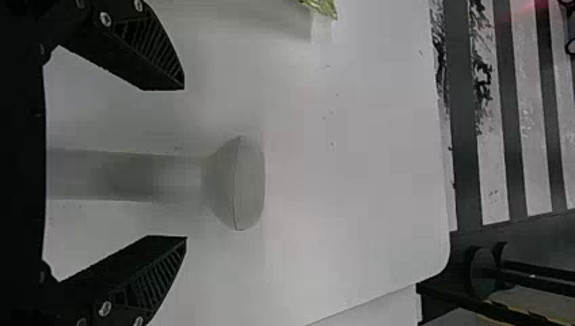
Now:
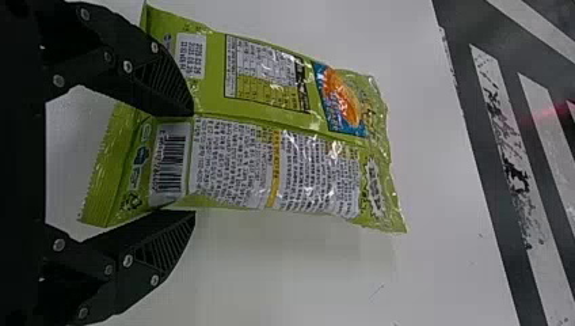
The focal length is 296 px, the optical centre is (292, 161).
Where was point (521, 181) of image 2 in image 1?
[485, 73]
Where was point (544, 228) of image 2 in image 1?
[496, 118]
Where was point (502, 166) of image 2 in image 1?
[470, 57]
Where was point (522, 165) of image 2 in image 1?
[490, 58]
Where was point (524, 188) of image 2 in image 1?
[486, 80]
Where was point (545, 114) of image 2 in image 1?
[524, 8]
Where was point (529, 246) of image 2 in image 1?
[480, 132]
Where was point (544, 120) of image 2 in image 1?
[521, 14]
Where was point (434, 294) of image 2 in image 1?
[372, 83]
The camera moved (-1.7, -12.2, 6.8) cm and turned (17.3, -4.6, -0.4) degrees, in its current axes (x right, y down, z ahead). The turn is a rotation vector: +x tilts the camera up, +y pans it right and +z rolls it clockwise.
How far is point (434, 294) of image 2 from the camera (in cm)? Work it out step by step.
In image 1: (372, 83)
Lens distortion: small
Corrected for the turn = (372, 83) rotated by (-17.3, 4.6, 0.4) degrees = (395, 174)
Disparity in y = 174 - 294 = -120 px
Pixels from centre = 174 - 161 = 13 px
Depth = (focal length · move down - pixels from centre · move ahead) / disparity = (296 · (-12.2) - 13 · 6.8) / (-120) = (-3611.2 - 88.4) / (-120) = -3699.6 / (-120) = 30.8 cm
